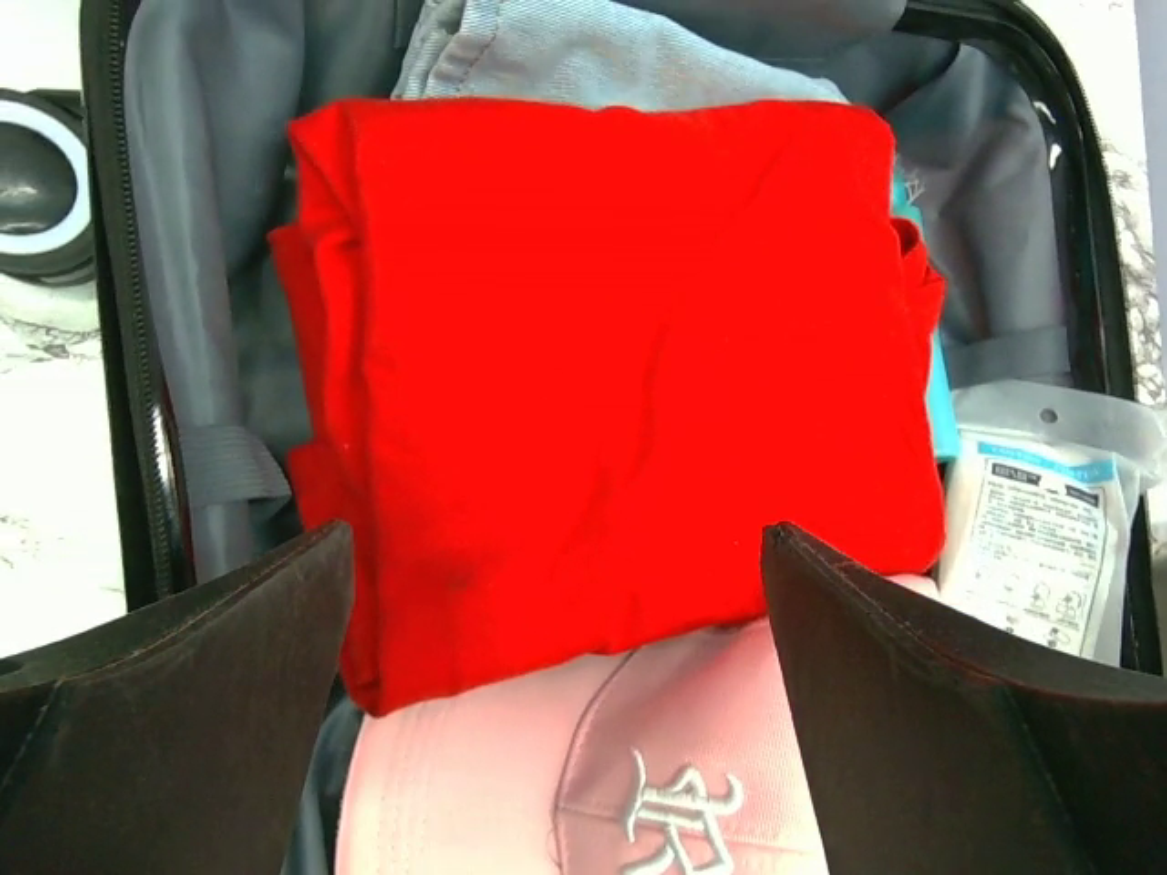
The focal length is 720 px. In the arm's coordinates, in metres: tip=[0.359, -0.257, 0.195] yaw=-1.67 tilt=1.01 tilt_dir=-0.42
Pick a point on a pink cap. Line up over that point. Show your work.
Pink cap: at (602, 786)
Spot straight below the gripper: (449, 521)
Offset right in the image ≈ 0.057 m
Offset up in the image ≈ -0.095 m
Image right, in the arm's axes = (cos(yaw), sin(yaw)) = (cos(-1.67), sin(-1.67)) = (-0.099, -0.995)
Image up, in the arm's axes = (-sin(yaw), cos(yaw)) = (0.995, -0.099)
Move = offset right × image right + offset up × image up = 0.057 × (-0.099, -0.995) + (-0.095) × (0.995, -0.099) = (-0.100, -0.047) m
Target = tip + move = (0.359, -0.257) + (-0.100, -0.047) = (0.259, -0.304) m
Distance to move = √((-0.100)² + (-0.047)²) = 0.110 m
Lined up before moving (within 0.02 m)? 0.110 ≥ 0.02, so no
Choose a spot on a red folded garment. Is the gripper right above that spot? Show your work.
Red folded garment: at (602, 365)
Spot straight below the gripper: (449, 521)
Offset right in the image ≈ 0.054 m
Offset up in the image ≈ 0.053 m
Image right, in the arm's axes = (cos(yaw), sin(yaw)) = (cos(-1.67), sin(-1.67)) = (-0.099, -0.995)
Image up, in the arm's axes = (-sin(yaw), cos(yaw)) = (0.995, -0.099)
Move = offset right × image right + offset up × image up = 0.054 × (-0.099, -0.995) + 0.053 × (0.995, -0.099) = (0.047, -0.059) m
Target = tip + move = (0.359, -0.257) + (0.047, -0.059) = (0.406, -0.316) m
Distance to move = √(0.047² + (-0.059)²) = 0.075 m
Lined up (within 0.02 m)? 0.075 ≥ 0.02, so no
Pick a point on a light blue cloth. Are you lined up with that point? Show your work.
Light blue cloth: at (602, 55)
Spot straight below the gripper: (449, 521)
Offset right in the image ≈ 0.051 m
Offset up in the image ≈ 0.162 m
Image right, in the arm's axes = (cos(yaw), sin(yaw)) = (cos(-1.67), sin(-1.67)) = (-0.099, -0.995)
Image up, in the arm's axes = (-sin(yaw), cos(yaw)) = (0.995, -0.099)
Move = offset right × image right + offset up × image up = 0.051 × (-0.099, -0.995) + 0.162 × (0.995, -0.099) = (0.156, -0.067) m
Target = tip + move = (0.359, -0.257) + (0.156, -0.067) = (0.515, -0.324) m
Distance to move = √(0.156² + (-0.067)²) = 0.170 m
Lined up (within 0.02 m)? 0.170 ≥ 0.02, so no
